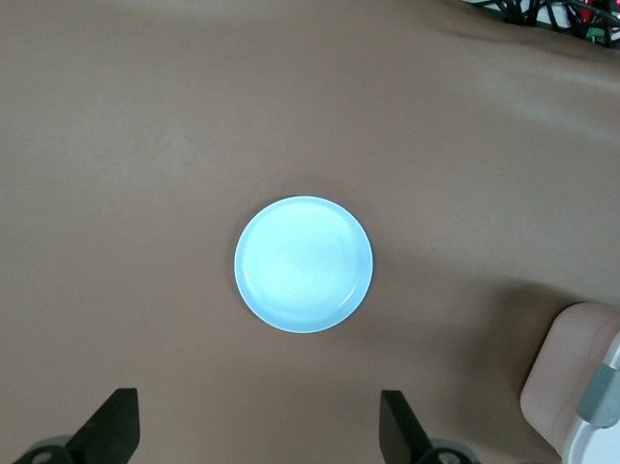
[request] Estimate depth: the light blue plate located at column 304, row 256. Answer in cm.
[reply] 56.6 centimeters
[request] What is the up/down distance the TCP must travel in the tool frame to align with the light blue plate? Answer in cm.
[reply] 2.9 centimeters up
[request] lateral delta fingertips to the light blue plate
Answer in cm.
[reply] 3.6 centimeters to the right
